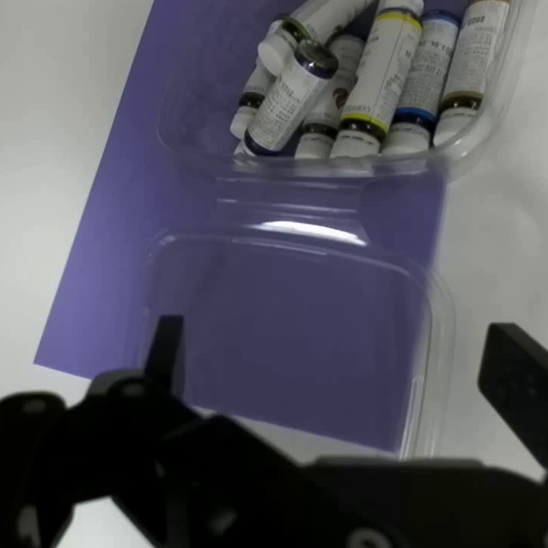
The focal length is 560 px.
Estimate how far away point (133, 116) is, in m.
0.433
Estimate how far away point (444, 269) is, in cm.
26.7
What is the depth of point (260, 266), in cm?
32.1
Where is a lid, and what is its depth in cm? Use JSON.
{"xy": [315, 333], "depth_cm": 28.9}
